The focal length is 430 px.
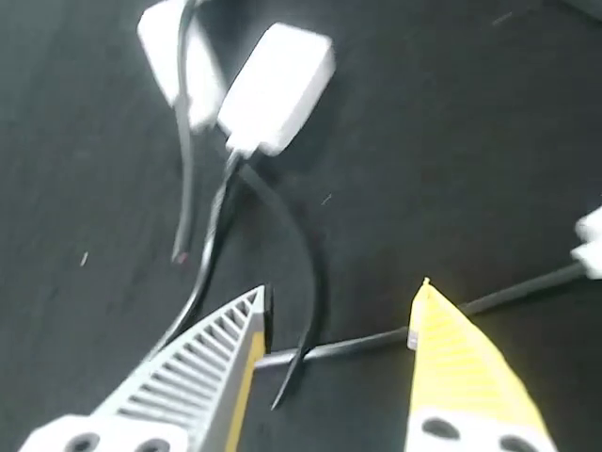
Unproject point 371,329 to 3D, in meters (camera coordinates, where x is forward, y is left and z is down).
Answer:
(0.161, -0.030, 0.041)

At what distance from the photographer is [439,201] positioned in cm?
16.6

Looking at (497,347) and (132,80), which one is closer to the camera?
(497,347)

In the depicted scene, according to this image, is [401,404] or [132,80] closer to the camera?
[401,404]

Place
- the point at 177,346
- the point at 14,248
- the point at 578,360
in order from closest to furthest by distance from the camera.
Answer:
the point at 177,346, the point at 578,360, the point at 14,248

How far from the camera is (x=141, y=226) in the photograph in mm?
188

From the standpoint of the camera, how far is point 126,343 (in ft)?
0.58

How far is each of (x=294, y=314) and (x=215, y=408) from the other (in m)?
0.09

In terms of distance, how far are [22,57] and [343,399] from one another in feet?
0.75

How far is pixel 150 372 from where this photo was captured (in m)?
0.09

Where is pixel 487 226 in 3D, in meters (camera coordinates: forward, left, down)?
(0.161, -0.074, 0.002)

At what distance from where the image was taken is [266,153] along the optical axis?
0.604 ft

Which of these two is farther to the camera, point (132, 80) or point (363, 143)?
point (132, 80)

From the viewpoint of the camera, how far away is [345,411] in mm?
156

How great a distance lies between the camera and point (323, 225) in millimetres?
173

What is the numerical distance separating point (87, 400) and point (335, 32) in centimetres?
18.9

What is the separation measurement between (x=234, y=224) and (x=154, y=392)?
10.1cm

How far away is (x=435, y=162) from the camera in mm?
169

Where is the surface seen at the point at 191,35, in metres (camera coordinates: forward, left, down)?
(0.180, 0.042, -0.077)

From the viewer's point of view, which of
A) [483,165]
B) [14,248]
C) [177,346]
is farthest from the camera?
[14,248]

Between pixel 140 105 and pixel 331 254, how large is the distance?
0.12 m

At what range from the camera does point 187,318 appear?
0.17 metres
